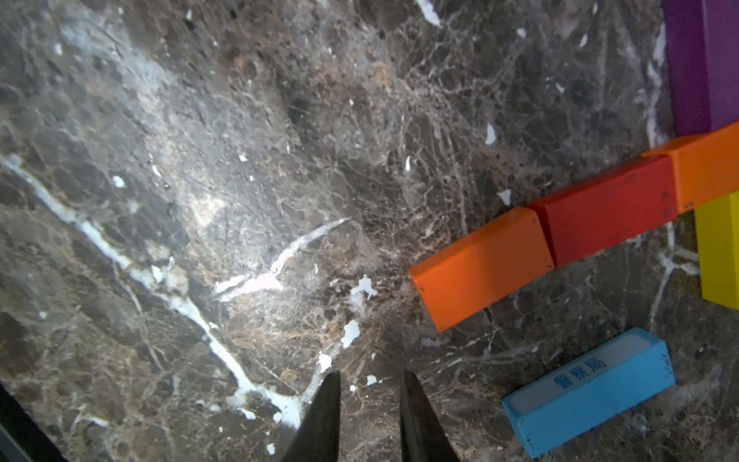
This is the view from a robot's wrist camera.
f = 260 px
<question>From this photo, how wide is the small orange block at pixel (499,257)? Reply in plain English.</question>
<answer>I'd estimate 3.1cm.</answer>
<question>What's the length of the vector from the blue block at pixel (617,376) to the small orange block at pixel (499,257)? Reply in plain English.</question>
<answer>The distance is about 9.4cm.</answer>
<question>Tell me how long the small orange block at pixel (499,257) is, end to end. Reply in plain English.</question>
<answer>I'd put the small orange block at pixel (499,257) at 6.1cm.</answer>
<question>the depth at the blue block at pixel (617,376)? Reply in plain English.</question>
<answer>The blue block at pixel (617,376) sits about 13.5cm away.</answer>
